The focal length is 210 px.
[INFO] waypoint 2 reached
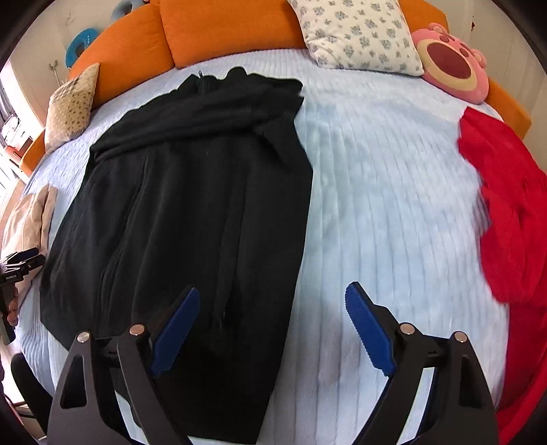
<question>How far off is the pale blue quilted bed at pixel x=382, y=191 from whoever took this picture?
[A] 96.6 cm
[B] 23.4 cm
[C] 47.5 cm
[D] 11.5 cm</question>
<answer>B</answer>
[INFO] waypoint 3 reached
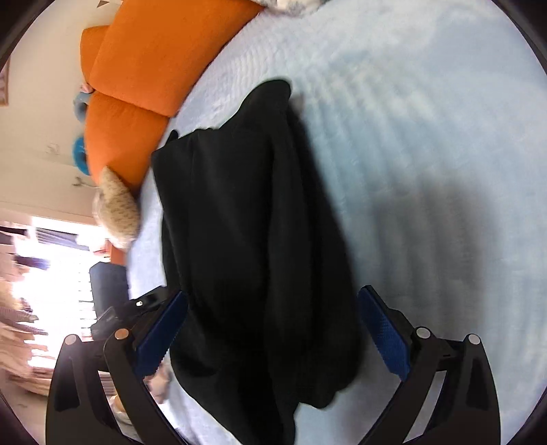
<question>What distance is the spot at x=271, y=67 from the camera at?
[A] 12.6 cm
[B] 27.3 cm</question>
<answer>B</answer>
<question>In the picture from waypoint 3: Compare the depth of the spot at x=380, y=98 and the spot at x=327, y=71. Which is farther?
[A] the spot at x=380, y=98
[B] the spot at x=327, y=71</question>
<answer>B</answer>
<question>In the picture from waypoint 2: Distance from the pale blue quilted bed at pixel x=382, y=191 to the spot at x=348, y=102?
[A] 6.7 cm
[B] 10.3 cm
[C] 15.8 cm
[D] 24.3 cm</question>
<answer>D</answer>
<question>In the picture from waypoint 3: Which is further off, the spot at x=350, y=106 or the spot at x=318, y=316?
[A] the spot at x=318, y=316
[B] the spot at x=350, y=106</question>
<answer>B</answer>
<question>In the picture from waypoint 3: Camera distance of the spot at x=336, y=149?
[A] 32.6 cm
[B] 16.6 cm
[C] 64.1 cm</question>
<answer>B</answer>
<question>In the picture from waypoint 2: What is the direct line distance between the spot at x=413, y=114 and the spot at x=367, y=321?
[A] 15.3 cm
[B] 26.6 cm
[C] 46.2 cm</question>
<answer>C</answer>
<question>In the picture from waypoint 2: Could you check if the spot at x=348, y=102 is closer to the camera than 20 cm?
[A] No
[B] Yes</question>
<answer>A</answer>
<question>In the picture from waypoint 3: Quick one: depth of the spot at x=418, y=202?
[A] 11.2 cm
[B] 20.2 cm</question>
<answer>A</answer>
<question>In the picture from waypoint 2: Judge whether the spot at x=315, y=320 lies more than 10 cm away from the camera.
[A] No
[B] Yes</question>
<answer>B</answer>
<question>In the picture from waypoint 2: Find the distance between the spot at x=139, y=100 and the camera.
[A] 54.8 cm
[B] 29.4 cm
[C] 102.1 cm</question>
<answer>A</answer>
